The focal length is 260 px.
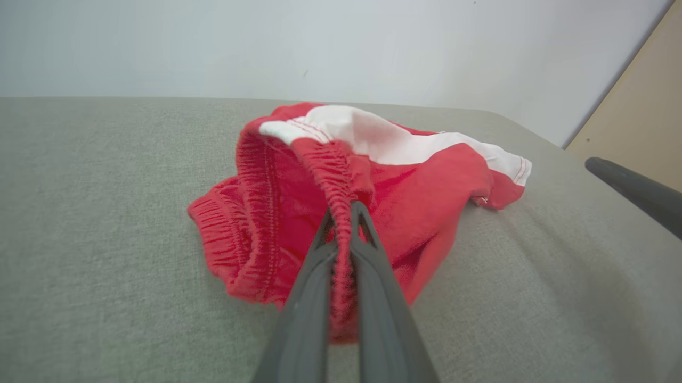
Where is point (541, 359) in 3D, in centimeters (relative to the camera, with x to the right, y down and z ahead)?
(13.9, 10.8, 17.6)

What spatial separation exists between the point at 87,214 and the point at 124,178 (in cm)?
4.2

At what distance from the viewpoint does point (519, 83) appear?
0.85 m

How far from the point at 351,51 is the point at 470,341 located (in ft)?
1.98

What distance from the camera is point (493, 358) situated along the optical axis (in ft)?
0.55

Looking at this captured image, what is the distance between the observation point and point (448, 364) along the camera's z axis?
0.524 ft

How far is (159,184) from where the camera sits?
20.4cm

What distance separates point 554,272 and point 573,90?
3.726 feet

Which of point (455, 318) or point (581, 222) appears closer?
point (455, 318)

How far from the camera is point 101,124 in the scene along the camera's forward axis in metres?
0.25

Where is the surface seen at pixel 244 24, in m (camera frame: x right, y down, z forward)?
(-0.185, -0.340, 0.479)

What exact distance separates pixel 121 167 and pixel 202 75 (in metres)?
0.38

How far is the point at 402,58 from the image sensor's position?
25.16 inches

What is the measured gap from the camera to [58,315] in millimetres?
126

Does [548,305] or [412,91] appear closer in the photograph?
[548,305]

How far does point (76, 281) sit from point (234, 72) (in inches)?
19.69

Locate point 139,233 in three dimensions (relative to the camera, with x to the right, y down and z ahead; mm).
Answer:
(-135, 19, 169)

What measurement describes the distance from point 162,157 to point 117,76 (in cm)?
38.5

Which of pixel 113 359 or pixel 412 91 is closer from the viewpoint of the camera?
pixel 113 359

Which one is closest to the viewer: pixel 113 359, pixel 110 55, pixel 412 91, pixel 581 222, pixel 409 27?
pixel 113 359

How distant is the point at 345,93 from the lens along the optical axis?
640 mm

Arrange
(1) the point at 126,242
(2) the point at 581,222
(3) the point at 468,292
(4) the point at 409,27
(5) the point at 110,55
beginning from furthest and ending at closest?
1. (4) the point at 409,27
2. (5) the point at 110,55
3. (2) the point at 581,222
4. (3) the point at 468,292
5. (1) the point at 126,242

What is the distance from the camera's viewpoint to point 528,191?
339 millimetres
